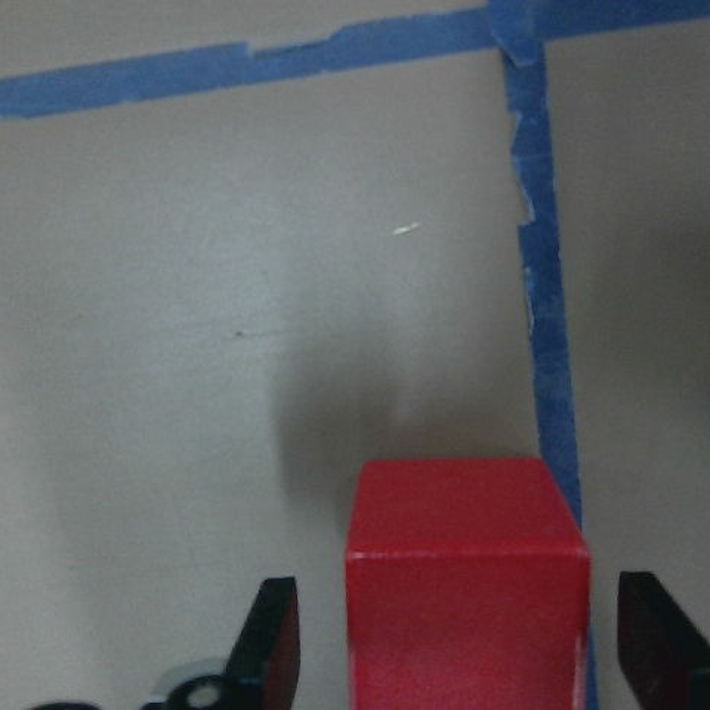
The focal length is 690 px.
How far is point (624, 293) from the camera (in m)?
0.174
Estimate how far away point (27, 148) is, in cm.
16.6
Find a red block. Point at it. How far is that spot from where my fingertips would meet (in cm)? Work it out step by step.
Where the fingertips would meet: at (455, 603), depth ≈ 16.0 cm
Red block: at (468, 555), depth ≈ 13.4 cm
Forward = object depth − fingertip depth = 13.4 − 16.0 = -2.6 cm
Right of the fingertips ≈ 0.1 cm
Down from the fingertips ≈ -1.9 cm
Straight-line distance = √(forward² + right² + down²) = √((-2.6)² + 0.1² + (-1.9)²) = 3.2 cm
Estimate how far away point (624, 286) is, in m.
0.173
